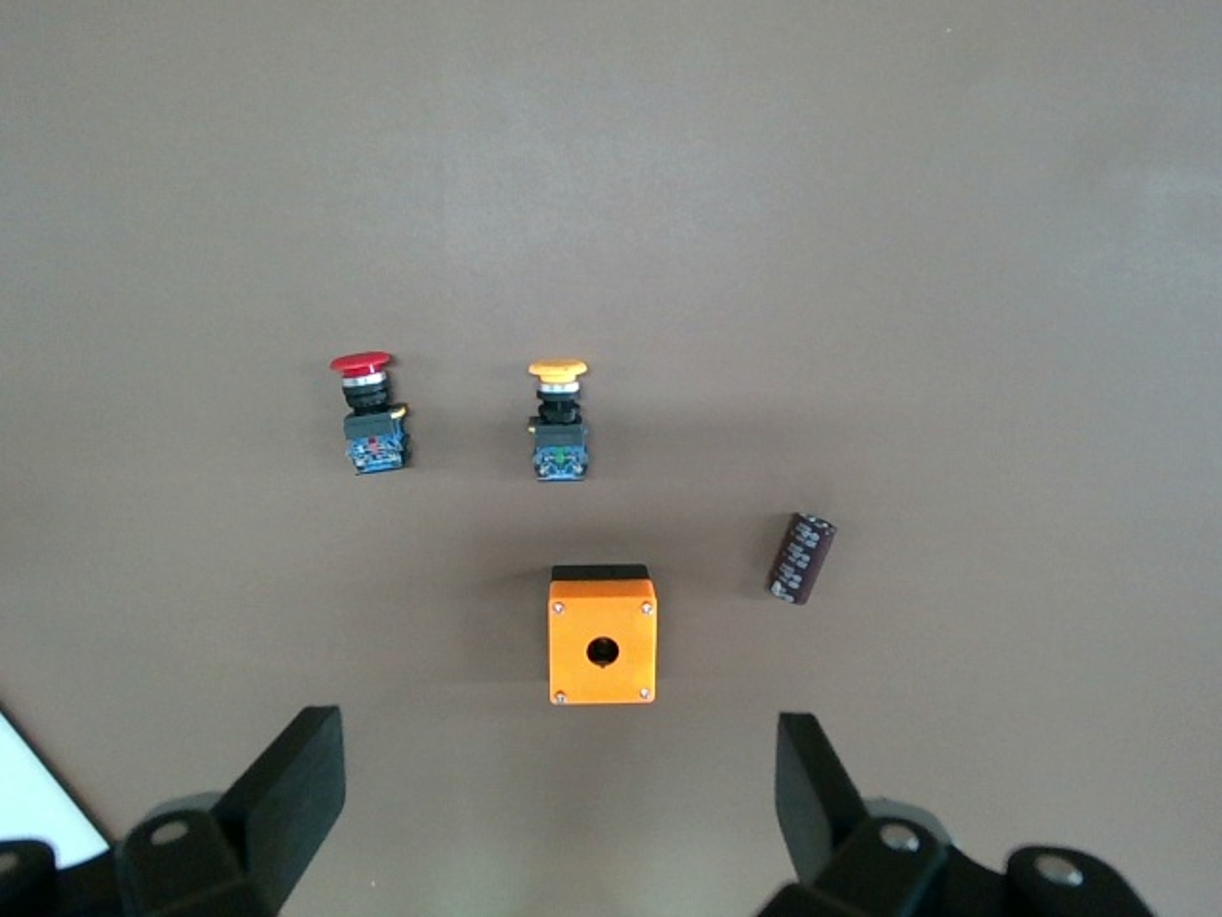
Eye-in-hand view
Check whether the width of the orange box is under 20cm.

yes

